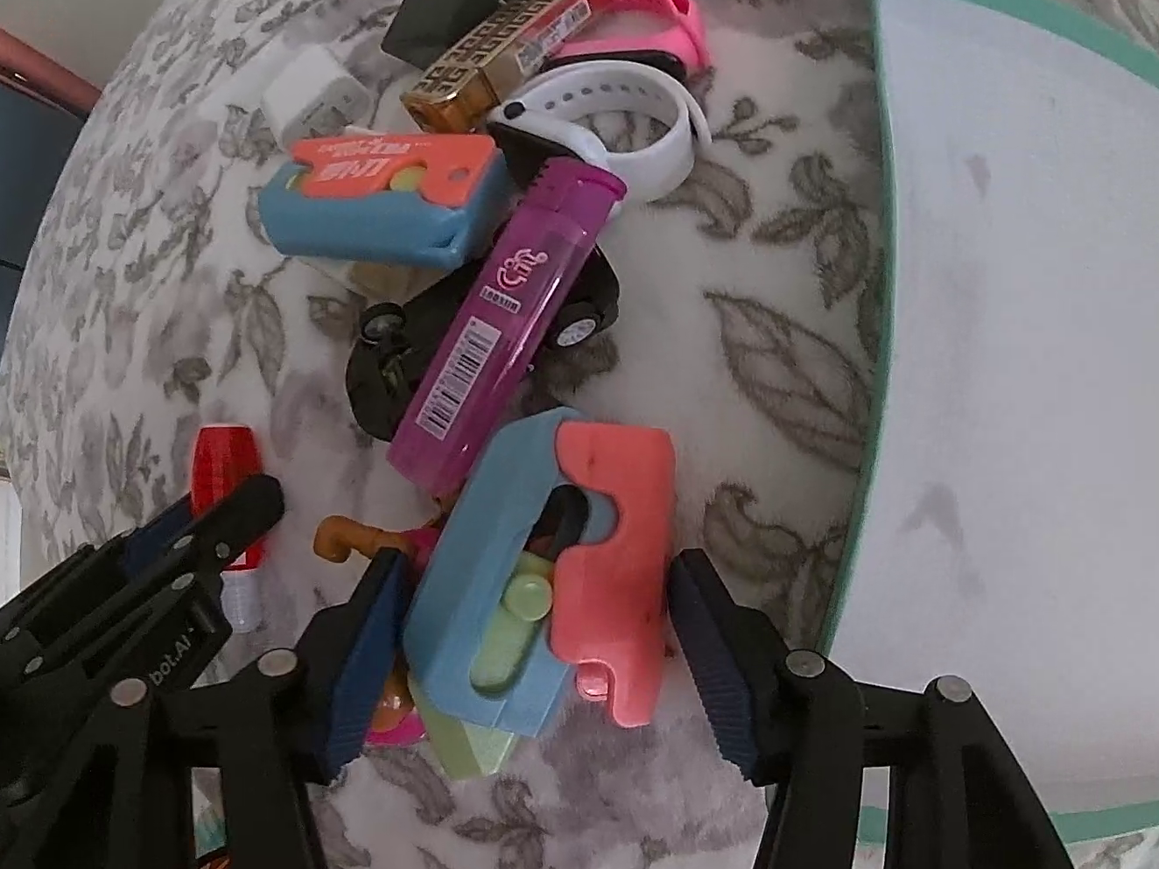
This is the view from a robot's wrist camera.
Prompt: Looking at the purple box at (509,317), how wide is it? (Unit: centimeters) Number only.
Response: 1.9

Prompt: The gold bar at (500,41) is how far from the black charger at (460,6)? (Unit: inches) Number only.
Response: 1.2

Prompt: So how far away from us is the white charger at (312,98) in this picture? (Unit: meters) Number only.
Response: 0.171

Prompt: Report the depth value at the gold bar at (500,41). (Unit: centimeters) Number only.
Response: 12.5

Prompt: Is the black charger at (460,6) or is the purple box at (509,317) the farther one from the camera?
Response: black charger

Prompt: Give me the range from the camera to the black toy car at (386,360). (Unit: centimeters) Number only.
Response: 13.5

